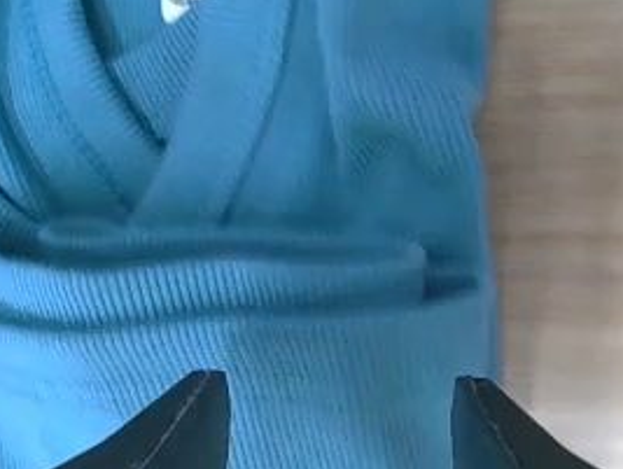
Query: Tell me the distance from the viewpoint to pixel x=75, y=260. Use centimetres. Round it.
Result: about 18 centimetres
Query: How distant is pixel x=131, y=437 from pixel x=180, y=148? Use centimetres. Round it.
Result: about 8 centimetres
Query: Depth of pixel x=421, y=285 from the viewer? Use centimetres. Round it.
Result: about 16 centimetres
